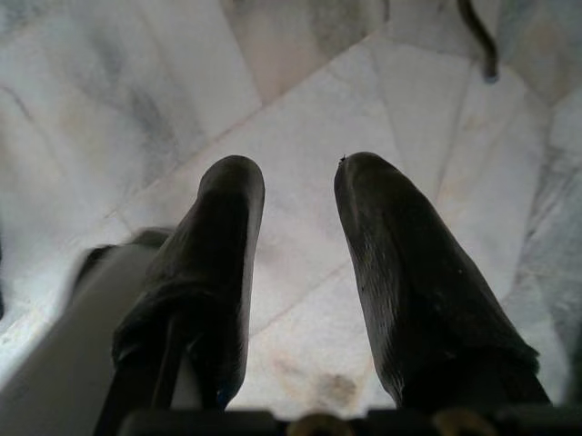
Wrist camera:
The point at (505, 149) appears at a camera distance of 818 millimeters.
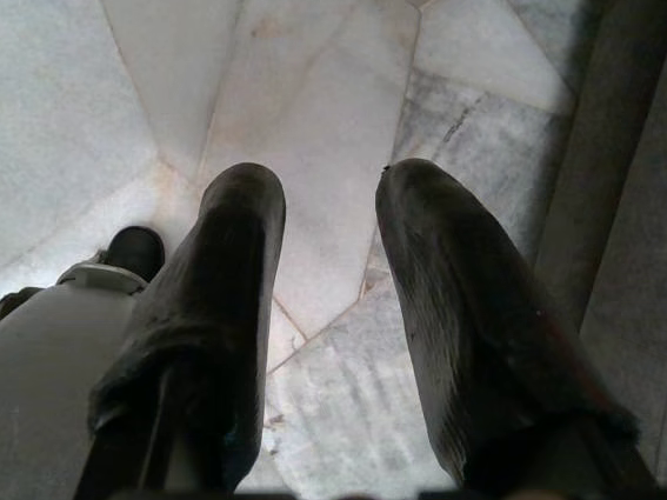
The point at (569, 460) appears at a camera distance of 69 millimeters.
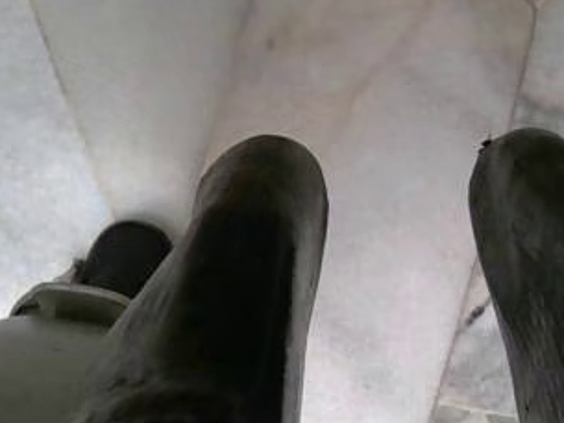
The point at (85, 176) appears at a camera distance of 623 millimeters.
